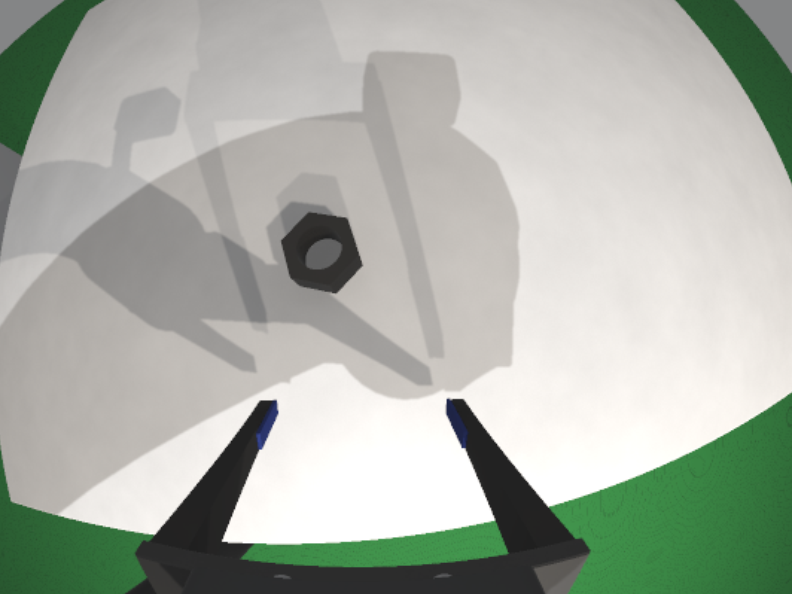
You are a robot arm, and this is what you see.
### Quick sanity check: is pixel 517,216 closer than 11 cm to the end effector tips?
Nope

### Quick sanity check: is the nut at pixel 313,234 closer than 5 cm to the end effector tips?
Nope

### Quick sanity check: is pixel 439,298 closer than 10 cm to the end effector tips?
Yep

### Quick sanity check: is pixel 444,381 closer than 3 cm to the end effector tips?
Nope

